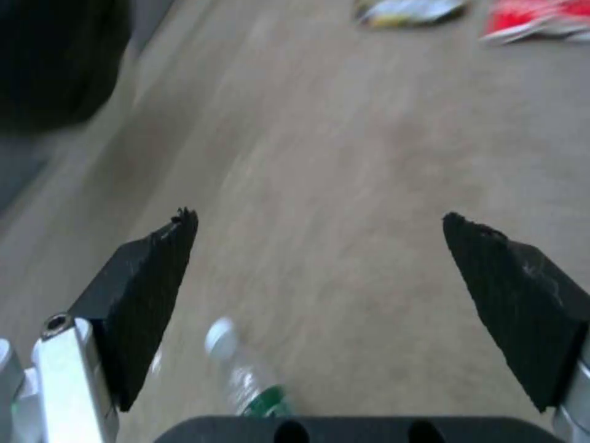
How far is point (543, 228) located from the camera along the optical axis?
0.301 metres

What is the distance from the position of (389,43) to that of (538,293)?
0.491 m

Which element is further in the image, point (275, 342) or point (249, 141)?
point (249, 141)

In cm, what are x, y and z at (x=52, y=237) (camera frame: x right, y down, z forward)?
(-43.2, 2.0, 52.6)

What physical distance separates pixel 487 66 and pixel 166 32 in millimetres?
726

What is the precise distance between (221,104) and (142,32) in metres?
0.399

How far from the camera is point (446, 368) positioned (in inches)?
10.76

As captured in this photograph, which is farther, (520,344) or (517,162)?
(517,162)

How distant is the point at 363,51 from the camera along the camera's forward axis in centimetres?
50.6

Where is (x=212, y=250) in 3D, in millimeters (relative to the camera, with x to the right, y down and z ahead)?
(-114, 29, 412)

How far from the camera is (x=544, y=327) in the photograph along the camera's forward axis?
0.075m

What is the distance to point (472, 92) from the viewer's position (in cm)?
40.1

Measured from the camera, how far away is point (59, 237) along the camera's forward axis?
52.1 centimetres

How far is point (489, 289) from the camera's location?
0.307 feet

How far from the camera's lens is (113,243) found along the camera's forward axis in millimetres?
475

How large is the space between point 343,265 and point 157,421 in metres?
0.246

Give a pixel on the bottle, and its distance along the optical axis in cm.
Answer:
(246, 382), 32.0 cm

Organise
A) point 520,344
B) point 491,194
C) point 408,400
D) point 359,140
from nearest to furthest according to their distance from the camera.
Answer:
point 520,344 < point 408,400 < point 491,194 < point 359,140
